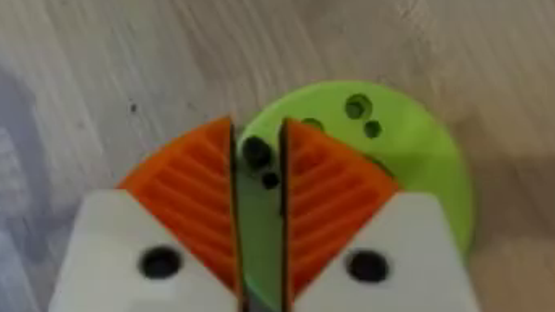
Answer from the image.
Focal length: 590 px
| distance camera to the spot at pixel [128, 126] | 8.9 inches |
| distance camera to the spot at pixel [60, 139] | 8.8 inches |
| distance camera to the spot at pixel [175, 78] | 8.9 inches |
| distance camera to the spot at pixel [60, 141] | 8.8 inches |
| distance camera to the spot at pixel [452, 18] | 9.0 inches |
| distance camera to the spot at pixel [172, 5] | 8.9 inches |
